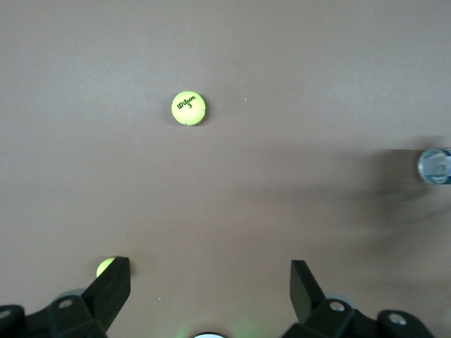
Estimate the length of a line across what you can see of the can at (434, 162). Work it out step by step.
Real size ≈ 7.8 cm
Endpoints: (434, 148), (434, 184)
Apparent size = 184 − 148 = 36 px
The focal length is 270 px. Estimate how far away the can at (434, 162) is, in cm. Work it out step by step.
Distance = focal length × real size ÷ apparent size = 270 × 7.8 ÷ 36 = 58.5 cm
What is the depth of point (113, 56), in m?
0.57
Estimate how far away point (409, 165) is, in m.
0.63
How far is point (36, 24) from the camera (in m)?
0.56
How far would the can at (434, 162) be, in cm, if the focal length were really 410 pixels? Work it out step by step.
Distance = focal length × real size ÷ apparent size = 410 × 7.8 ÷ 36 = 88.8 cm
